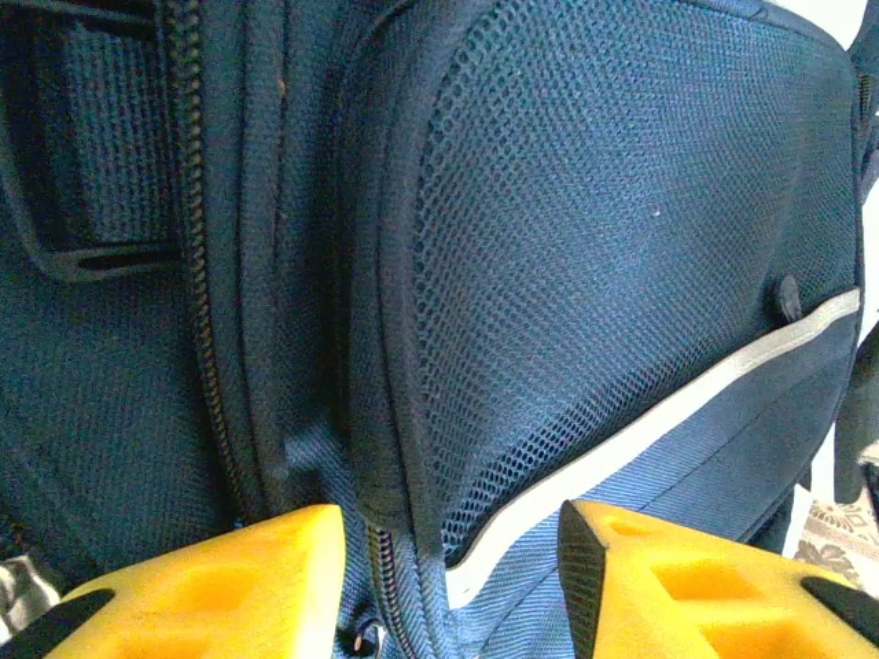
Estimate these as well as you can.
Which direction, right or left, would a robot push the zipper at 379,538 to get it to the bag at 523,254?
right
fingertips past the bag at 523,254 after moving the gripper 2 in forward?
yes
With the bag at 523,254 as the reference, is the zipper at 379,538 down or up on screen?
down
